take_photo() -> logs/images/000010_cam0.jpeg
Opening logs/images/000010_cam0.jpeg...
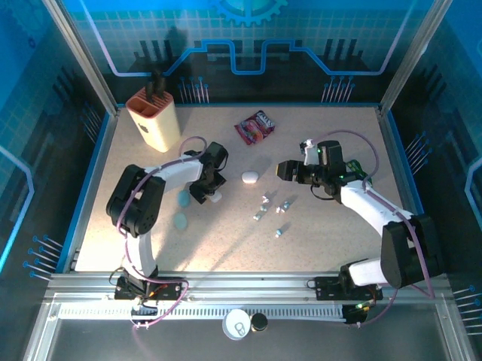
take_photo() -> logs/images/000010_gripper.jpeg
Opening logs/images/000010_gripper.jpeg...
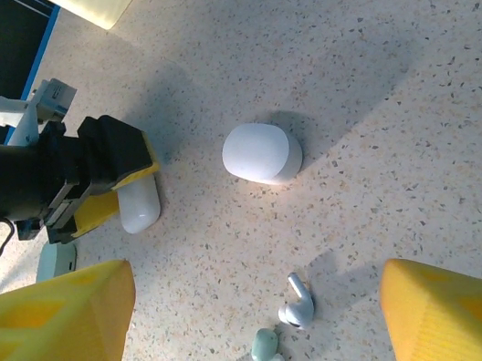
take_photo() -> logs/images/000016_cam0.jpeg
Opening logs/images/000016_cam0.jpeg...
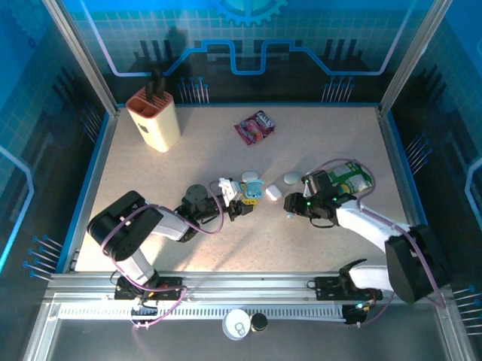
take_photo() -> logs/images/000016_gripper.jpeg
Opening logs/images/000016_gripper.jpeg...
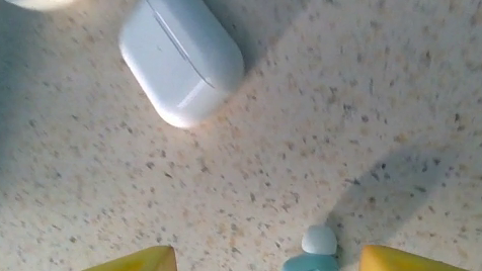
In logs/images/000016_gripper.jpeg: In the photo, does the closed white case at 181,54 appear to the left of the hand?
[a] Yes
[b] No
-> a
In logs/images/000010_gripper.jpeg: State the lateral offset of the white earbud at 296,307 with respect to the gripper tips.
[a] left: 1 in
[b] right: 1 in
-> b
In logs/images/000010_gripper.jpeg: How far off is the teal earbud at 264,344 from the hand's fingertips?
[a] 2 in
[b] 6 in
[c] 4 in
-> b
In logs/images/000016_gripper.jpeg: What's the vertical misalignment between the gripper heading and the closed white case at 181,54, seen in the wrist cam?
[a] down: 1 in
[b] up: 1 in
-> b
